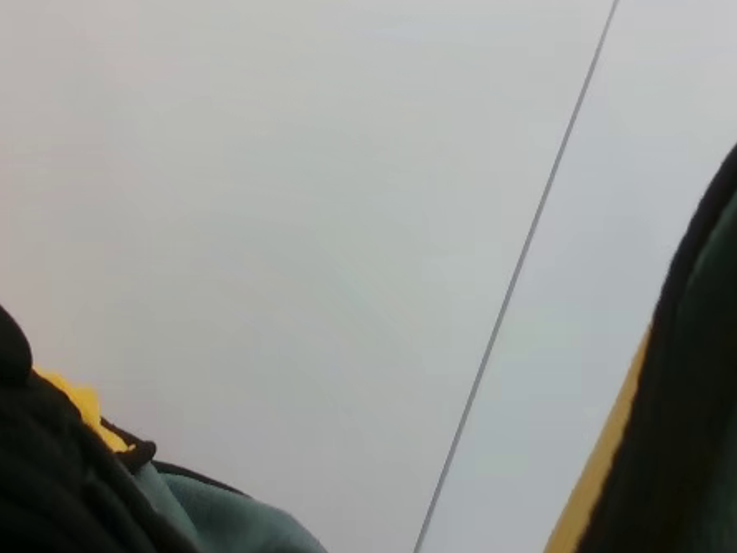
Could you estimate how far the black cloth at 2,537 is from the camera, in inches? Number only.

7.9

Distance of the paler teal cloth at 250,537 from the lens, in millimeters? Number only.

422

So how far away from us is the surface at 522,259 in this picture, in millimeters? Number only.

676

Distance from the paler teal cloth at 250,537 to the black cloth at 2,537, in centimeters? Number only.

23.0

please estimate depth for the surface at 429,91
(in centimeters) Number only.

61.4

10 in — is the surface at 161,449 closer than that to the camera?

No.

